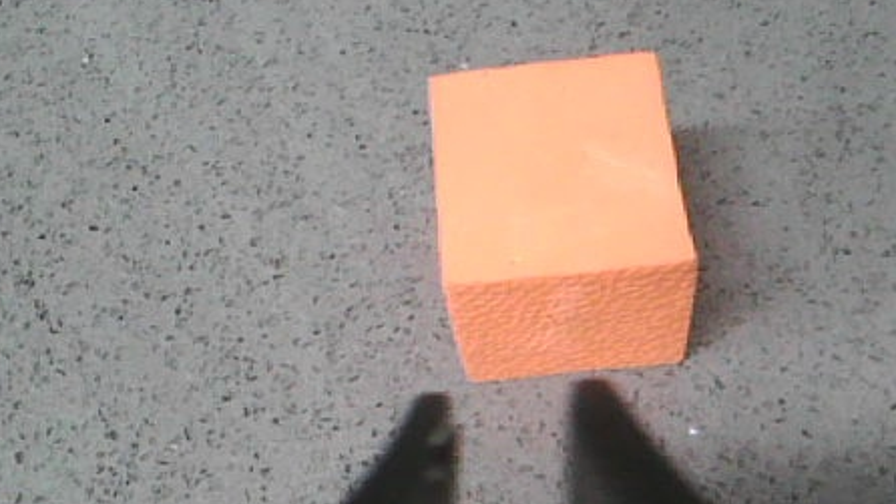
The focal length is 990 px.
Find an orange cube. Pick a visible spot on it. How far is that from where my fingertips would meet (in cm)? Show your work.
Where the fingertips would meet: pixel (533, 462), depth ≈ 11.7 cm
Orange cube: pixel (565, 243), depth ≈ 22.5 cm
Ahead = object depth − fingertip depth = 22.5 − 11.7 = 10.8 cm
Right of the fingertips ≈ 1.0 cm
Down from the fingertips ≈ -2.0 cm
Straight-line distance = √(ahead² + right² + down²) = √(10.8² + 1.0² + (-2.0)²) = 11.0 cm
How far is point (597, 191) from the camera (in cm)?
23.2
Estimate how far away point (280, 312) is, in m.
0.289
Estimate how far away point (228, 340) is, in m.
0.285
